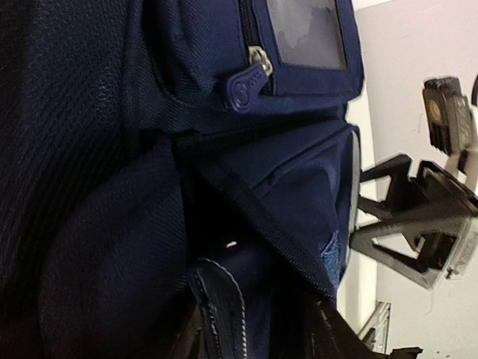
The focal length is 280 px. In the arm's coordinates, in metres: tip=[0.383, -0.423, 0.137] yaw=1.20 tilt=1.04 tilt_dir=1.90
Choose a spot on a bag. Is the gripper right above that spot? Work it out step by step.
Bag: pixel (100, 127)
Going straight down, the gripper lands at: (258, 297)
Error right in the image ≈ -0.053 m
Error up in the image ≈ 0.056 m
Image right, in the arm's axes = (cos(yaw), sin(yaw)) = (cos(1.20), sin(1.20)) = (0.362, 0.932)
Image up, in the arm's axes = (-sin(yaw), cos(yaw)) = (-0.932, 0.362)
Move = error right × image right + error up × image up = -0.053 × (0.362, 0.932) + 0.056 × (-0.932, 0.362) = (-0.071, -0.029) m
New position = tip + move = (0.383, -0.423) + (-0.071, -0.029) = (0.312, -0.452) m
Distance to move = √((-0.071)² + (-0.029)²) = 0.077 m
Lined up (within 0.02 m)? 0.077 ≥ 0.02, so no
